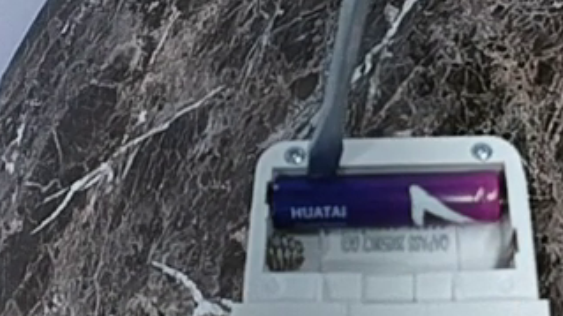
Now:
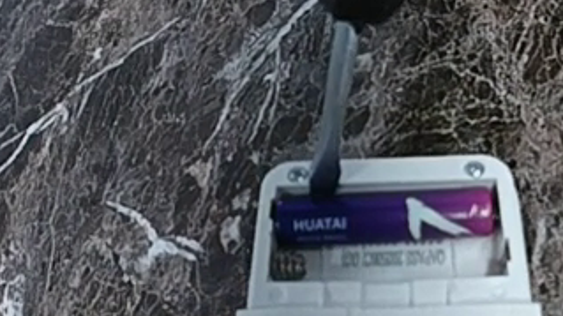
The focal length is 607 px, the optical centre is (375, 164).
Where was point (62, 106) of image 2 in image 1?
[107, 166]
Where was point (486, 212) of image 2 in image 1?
moved
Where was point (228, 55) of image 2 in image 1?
[273, 126]
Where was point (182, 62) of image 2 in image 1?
[227, 131]
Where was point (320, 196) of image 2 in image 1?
moved
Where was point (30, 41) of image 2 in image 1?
[74, 99]
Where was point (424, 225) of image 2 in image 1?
moved
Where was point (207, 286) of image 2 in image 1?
out of view
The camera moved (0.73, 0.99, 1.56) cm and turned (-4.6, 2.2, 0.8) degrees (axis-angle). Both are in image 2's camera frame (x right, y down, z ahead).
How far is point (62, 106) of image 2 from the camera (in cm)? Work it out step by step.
Same point in image 1: (107, 166)
Lens distortion: too large to triangulate
Estimated depth ≈ 33.0 cm
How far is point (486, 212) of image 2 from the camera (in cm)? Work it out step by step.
Same point in image 1: it moved, so can't triangulate
Estimated depth ≈ 11.7 cm
